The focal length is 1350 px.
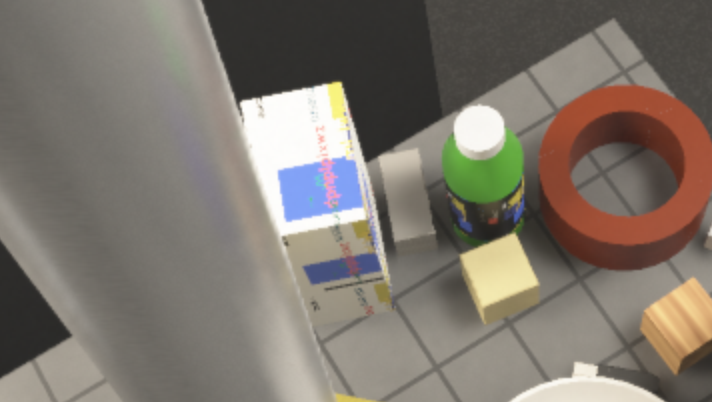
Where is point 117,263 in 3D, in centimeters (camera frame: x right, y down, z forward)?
(-6.9, 1.8, 39.5)

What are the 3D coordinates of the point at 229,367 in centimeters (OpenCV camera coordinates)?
(-4.5, 5.9, 48.1)

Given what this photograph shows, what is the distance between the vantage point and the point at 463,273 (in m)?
0.897

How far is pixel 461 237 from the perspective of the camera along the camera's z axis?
0.916 meters

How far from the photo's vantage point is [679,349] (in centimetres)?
82.8

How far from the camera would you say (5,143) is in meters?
0.338

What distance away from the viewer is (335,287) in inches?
33.33

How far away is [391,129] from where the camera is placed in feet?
5.728

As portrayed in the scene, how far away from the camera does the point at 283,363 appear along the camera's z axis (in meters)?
0.514

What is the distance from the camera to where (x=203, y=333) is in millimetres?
452
